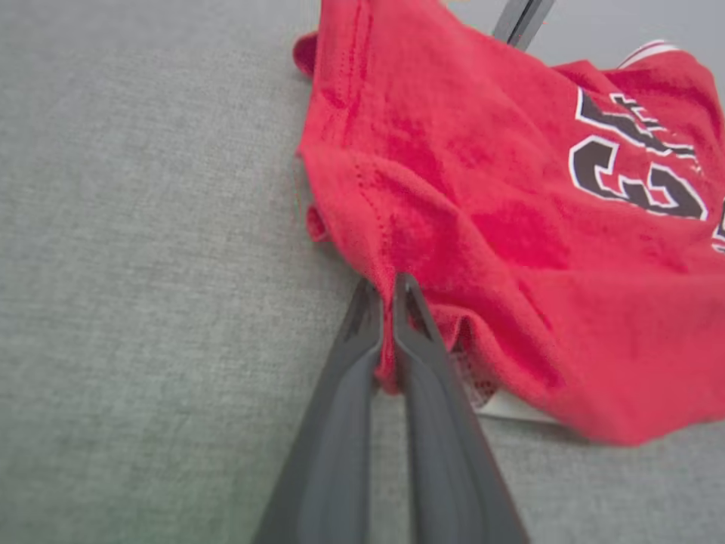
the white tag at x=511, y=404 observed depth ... 10.9 centimetres
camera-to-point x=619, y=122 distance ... 19.8 centimetres
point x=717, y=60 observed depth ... 51.7 centimetres
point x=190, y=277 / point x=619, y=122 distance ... 23.4 centimetres
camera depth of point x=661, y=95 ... 23.6 centimetres
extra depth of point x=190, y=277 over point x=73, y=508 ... 3.0 centimetres
